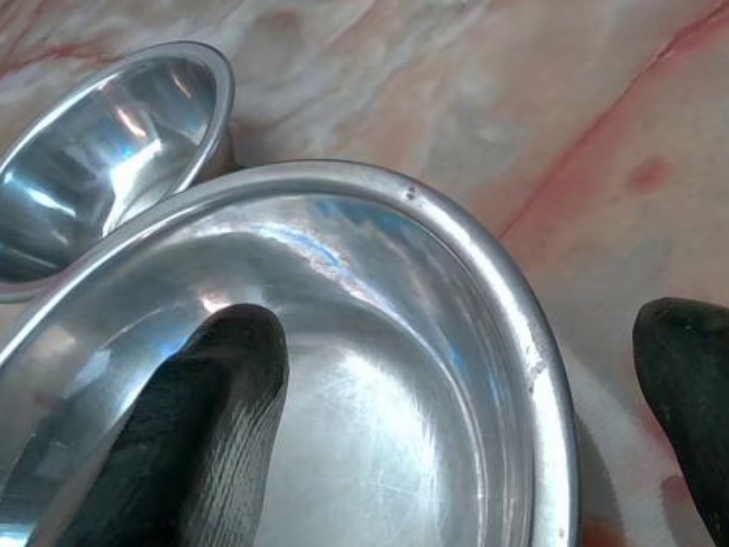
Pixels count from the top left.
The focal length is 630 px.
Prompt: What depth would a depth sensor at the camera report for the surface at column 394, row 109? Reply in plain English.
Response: I'd estimate 238 mm.

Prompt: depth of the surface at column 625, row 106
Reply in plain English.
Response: 187 mm from the camera.

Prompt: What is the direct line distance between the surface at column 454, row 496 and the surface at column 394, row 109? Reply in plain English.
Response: My estimate is 151 mm.

